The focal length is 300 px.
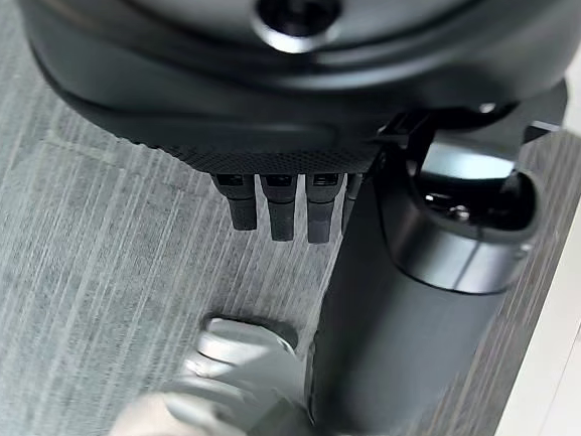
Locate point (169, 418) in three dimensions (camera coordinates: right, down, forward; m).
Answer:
(-0.050, 0.084, 0.125)

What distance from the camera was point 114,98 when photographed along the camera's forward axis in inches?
2.34

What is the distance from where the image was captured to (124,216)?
1.967ft

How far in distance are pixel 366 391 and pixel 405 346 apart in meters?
0.02

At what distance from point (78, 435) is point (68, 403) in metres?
0.07

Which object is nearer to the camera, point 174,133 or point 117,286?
point 174,133

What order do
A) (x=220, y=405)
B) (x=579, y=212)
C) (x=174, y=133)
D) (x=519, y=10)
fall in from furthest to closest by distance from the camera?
(x=579, y=212) → (x=220, y=405) → (x=174, y=133) → (x=519, y=10)

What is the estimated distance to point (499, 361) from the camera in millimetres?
605

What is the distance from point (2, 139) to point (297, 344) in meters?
0.68

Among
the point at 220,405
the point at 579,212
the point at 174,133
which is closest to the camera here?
the point at 174,133

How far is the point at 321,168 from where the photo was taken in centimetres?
8.9

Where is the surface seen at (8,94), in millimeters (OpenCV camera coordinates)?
(-525, -230, 607)

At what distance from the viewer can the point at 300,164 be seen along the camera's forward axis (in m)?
0.09

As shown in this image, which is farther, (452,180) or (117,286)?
(117,286)

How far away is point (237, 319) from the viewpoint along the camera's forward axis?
59.4cm

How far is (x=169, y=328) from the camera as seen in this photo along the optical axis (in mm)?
592

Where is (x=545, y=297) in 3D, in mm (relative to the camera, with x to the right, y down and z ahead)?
(525, 163, 589)

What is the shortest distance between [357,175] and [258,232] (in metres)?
0.49

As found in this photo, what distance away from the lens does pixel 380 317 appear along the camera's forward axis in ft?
0.22

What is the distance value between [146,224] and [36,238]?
202 millimetres

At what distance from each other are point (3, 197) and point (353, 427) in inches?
29.93

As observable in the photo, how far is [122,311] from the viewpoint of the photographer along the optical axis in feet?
1.94

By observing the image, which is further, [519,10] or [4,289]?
[4,289]
